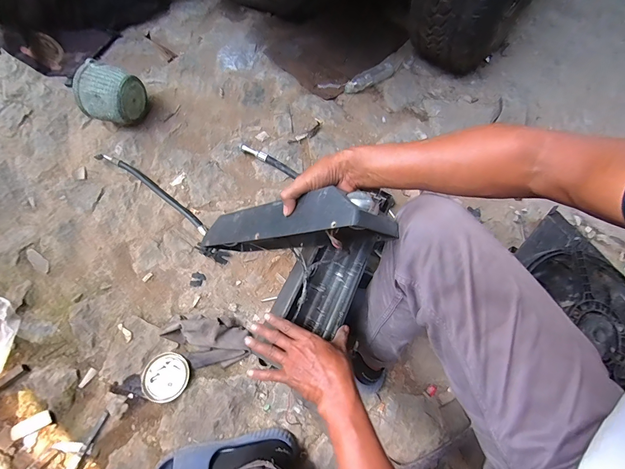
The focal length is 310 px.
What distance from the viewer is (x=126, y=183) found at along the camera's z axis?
97.0 cm

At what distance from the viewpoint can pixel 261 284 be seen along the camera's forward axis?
0.864 meters

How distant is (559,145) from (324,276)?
1.316 feet

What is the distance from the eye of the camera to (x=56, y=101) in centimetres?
107.5

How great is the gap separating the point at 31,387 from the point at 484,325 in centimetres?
96.6

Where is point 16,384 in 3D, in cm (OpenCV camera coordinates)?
(-68.7, 34.9, 73.1)

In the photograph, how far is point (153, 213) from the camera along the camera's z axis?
0.934 metres

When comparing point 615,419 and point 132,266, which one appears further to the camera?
point 132,266

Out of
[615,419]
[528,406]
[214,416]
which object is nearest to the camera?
[615,419]

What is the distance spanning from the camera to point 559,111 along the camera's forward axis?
3.740ft

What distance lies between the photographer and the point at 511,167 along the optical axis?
1.159 ft

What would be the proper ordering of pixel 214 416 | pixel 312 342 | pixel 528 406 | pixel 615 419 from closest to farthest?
pixel 615 419 → pixel 528 406 → pixel 312 342 → pixel 214 416

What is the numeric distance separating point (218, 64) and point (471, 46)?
870 millimetres

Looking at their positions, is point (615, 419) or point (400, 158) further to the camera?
point (400, 158)

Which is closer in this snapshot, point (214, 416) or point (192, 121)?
point (214, 416)

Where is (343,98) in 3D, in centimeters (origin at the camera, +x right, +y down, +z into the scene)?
(11.4, -49.4, 114.7)

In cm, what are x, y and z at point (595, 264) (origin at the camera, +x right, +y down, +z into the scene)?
(69.3, 7.3, 77.0)

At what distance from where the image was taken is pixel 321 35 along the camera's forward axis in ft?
4.245

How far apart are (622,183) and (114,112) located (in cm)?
114.8

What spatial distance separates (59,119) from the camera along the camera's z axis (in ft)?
3.446

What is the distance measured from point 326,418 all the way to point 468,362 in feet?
0.638

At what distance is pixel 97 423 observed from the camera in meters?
0.711

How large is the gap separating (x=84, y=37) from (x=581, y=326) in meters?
1.771
